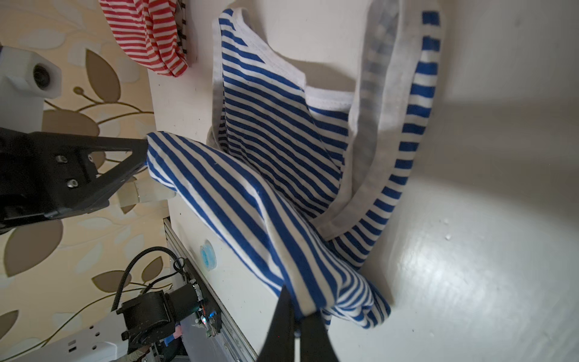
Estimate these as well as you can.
1. depth of point (x=256, y=110)
Tell me briefly.
Point (x=256, y=110) sits about 0.20 m away.
2. What's the as-the-crow-flies distance from point (x=458, y=132) to point (x=106, y=305)? Tell me briefly.
approx 0.98 m
3. I'd like the distance from the camera to point (x=354, y=141). Tell me briefly.
Estimated at 0.13 m.
4. is point (x=98, y=255) further away than 0.5 m from cam
Yes or no?
yes
5. What's the front-to-back distance from point (x=458, y=132) to point (x=92, y=321), relative to the camera? Tell me briefly.
Point (x=92, y=321) is 0.54 m farther back.
6. If you stretched a string from point (x=124, y=287) straight to point (x=98, y=255), how long would it be? Tell me briefly.
Straight line: 0.15 m.
7. Is point (x=106, y=305) at less than 1 m from the camera? Yes or no?
yes
